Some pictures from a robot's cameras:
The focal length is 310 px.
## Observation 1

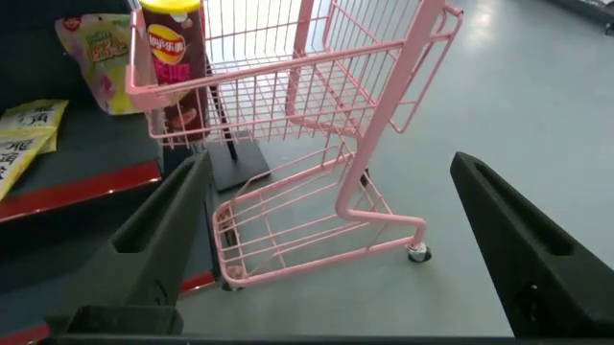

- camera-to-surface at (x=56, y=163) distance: 61.7cm
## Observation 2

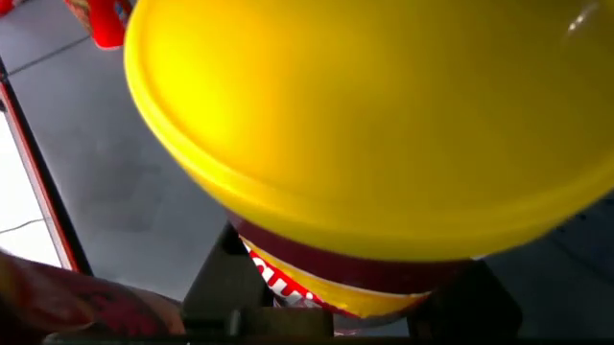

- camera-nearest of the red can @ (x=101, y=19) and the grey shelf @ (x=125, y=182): The grey shelf
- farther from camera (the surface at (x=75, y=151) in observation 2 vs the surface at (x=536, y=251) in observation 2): The surface at (x=75, y=151) in observation 2
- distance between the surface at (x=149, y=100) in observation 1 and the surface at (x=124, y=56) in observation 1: 35.3cm
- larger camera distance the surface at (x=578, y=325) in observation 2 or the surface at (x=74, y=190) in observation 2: The surface at (x=74, y=190) in observation 2
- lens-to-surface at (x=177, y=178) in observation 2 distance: 28.6cm
